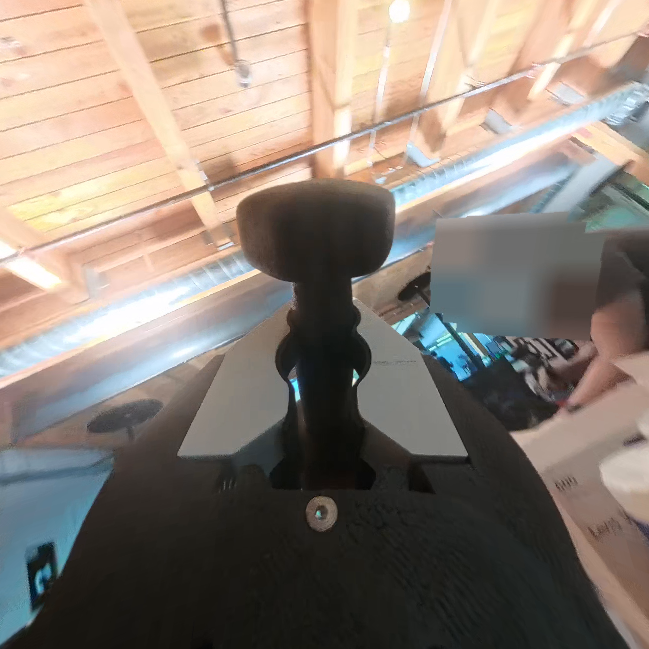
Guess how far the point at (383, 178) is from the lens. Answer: around 306.6 centimeters
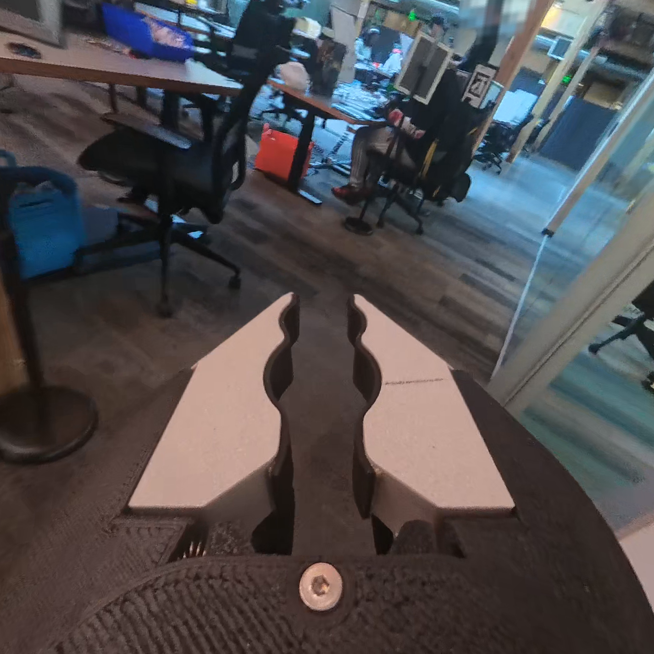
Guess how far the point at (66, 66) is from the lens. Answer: around 101.4 centimeters
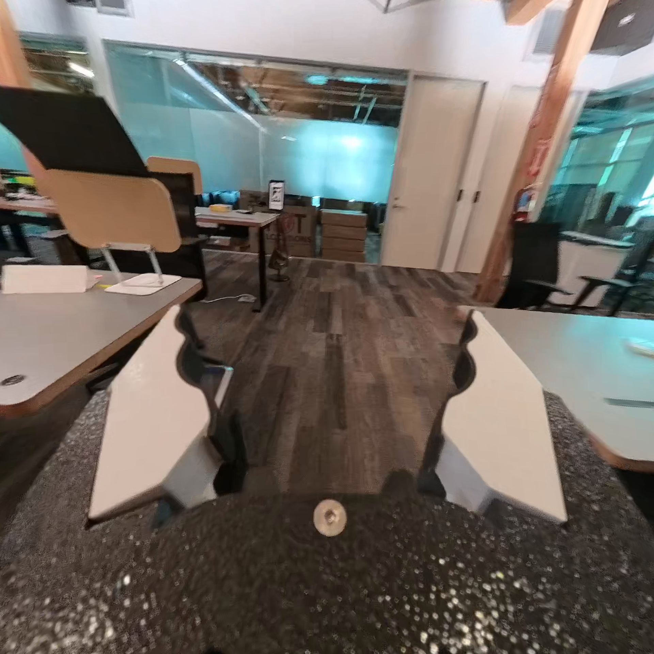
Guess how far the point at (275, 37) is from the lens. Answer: around 323.7 centimeters
